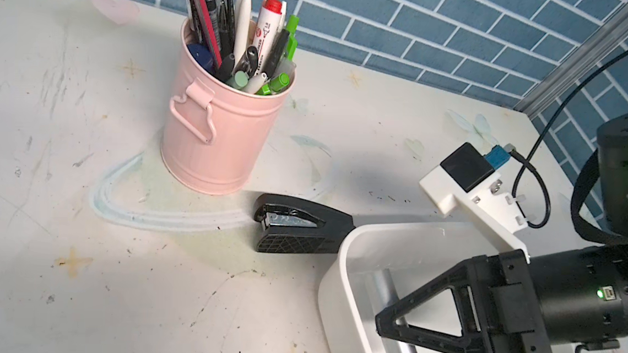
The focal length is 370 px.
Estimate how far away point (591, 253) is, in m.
0.234
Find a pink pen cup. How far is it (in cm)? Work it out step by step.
Location: (217, 123)
Endpoints: (172, 97), (265, 140)
Size in the image = sqrt((265 - 172)^2 + (140 - 97)^2) = 102 px
Physical size ≈ 8.2 cm
Depth = focal length * physical size / size in the image = 370 * 8.2 / 102 = 29.7 cm
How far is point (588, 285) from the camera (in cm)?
22.1
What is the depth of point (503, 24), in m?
0.630
